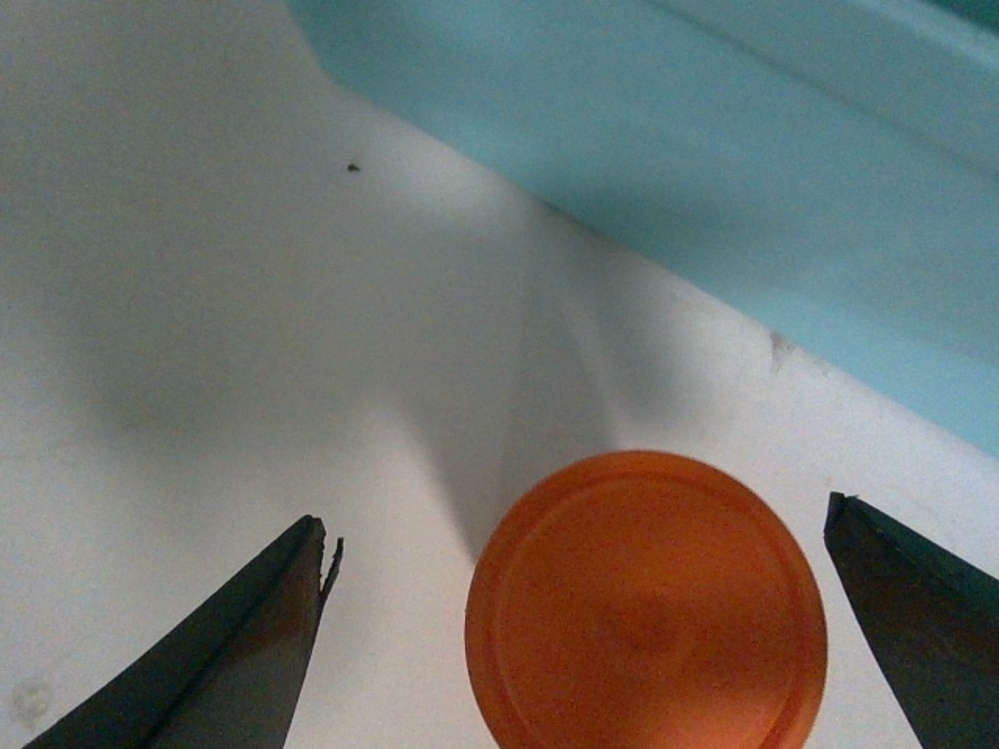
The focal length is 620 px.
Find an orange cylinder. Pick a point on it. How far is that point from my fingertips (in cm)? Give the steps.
Where the fingertips would meet: at (548, 521), depth ≈ 10.0 cm
Orange cylinder: at (647, 601), depth ≈ 8.3 cm
Ahead = object depth − fingertip depth = 8.3 − 10.0 = -1.7 cm
Right of the fingertips ≈ 1.2 cm
Down from the fingertips ≈ 0.7 cm
Distance = √(ahead² + right² + down²) = √((-1.7)² + 1.2² + 0.7²) = 2.2 cm
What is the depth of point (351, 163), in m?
0.183
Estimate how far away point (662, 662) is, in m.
0.081
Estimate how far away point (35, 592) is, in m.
0.155
